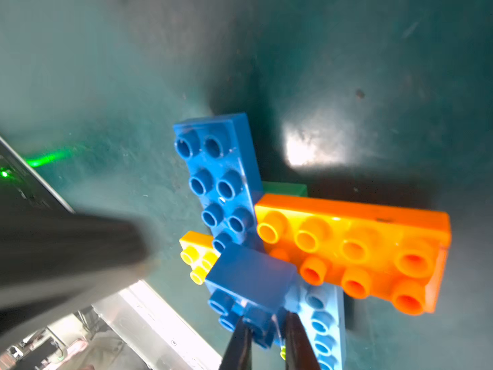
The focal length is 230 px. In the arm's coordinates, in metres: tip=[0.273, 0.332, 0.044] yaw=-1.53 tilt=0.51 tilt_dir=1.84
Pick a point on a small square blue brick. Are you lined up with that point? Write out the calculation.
Small square blue brick: pixel (251, 277)
Where the gripper would land: (297, 259)
Error right in the picture ~ -0.006 m
Error up in the picture ~ 0.025 m (as if seen from straight overhead; perspective puts the point's pixel below the landing spot)
Picture right, in the arm's axes = (cos(yaw), sin(yaw)) = (cos(-1.53), sin(-1.53)) = (0.041, -0.999)
Picture up, in the arm's axes = (-sin(yaw), cos(yaw)) = (0.999, 0.041)
Move = error right * picture right + error up * picture up = -0.006 * (0.041, -0.999) + 0.025 * (0.999, 0.041) = (0.025, 0.007) m
Target = tip + move = (0.273, 0.332) + (0.025, 0.007) = (0.298, 0.339) m
Length of the move = sqrt(0.025**2 + 0.007**2) = 0.026 m
Lined up (within 0.02 m)? 0.026 >= 0.02, so no
